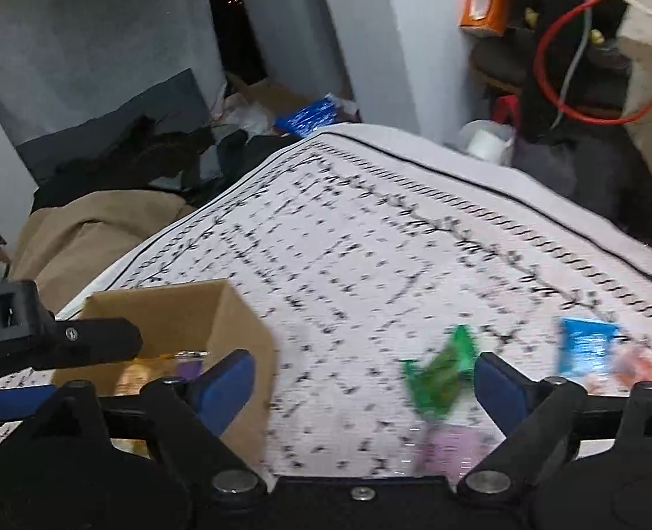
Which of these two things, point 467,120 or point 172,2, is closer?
point 467,120

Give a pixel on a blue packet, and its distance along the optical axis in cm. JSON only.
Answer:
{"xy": [582, 343], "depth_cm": 26.2}

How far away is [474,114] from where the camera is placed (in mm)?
973

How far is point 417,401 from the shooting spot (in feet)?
0.908

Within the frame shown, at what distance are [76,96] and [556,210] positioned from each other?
1900mm

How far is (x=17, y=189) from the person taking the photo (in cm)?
146.8

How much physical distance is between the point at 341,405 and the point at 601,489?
27.1cm

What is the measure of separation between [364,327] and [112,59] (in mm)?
1821

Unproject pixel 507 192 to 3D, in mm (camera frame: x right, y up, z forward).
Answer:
(174, 69, 385)

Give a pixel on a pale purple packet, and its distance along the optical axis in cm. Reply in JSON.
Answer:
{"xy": [452, 445], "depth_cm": 24.0}

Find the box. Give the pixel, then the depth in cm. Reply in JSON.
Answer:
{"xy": [189, 317], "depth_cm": 33.3}

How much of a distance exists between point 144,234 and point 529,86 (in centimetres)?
82.6

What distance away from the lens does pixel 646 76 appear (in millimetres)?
416

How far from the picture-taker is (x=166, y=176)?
1.445 metres

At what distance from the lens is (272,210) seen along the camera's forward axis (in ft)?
1.643

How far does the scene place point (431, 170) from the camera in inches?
17.91

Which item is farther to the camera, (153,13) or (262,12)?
(153,13)

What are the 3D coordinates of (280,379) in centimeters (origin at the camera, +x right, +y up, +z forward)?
(-3.7, -9.3, 34.1)

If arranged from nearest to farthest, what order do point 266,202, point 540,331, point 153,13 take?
point 540,331, point 266,202, point 153,13

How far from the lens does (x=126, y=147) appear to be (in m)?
1.557

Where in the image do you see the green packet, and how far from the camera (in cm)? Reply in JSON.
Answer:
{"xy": [438, 375], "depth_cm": 26.8}
